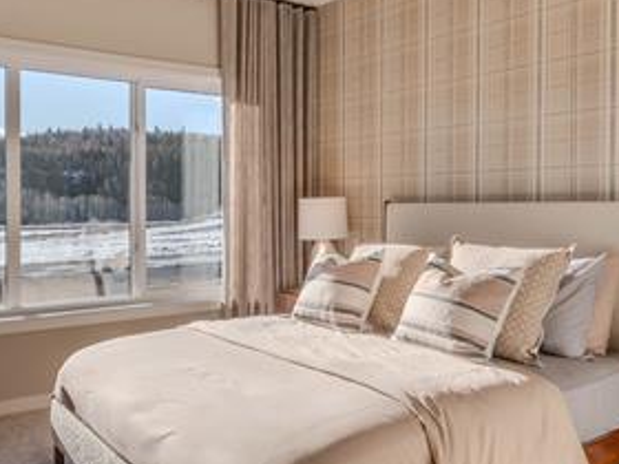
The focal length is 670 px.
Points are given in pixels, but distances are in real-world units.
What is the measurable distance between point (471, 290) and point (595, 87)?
132cm

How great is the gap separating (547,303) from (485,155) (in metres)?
1.24

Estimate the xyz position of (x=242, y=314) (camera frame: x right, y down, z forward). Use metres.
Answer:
(-0.48, 0.57, 4.56)

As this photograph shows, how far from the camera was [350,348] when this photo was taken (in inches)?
112

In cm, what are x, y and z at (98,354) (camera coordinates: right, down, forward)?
(-89, 51, 272)

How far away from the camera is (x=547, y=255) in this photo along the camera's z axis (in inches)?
118

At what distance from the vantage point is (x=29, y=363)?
3754 millimetres

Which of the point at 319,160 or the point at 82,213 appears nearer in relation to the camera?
the point at 82,213

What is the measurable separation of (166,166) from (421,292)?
7.01 ft

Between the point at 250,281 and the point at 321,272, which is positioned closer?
the point at 321,272

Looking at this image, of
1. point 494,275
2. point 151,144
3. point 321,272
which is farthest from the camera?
point 151,144

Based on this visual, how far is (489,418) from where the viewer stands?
2212 millimetres

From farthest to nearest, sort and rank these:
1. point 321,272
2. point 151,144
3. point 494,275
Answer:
point 151,144
point 321,272
point 494,275

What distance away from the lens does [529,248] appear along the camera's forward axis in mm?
3431

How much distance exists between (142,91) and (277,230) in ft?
4.46

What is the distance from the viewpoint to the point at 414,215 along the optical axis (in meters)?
4.13

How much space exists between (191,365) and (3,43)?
2.23 meters

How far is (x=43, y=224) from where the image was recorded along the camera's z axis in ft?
12.7

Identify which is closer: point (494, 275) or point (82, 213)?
point (494, 275)

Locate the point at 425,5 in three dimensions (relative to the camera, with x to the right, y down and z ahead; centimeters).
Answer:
(70, -140, 417)

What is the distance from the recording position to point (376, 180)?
14.9 feet

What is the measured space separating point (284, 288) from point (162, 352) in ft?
7.21

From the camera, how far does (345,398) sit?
2.15m
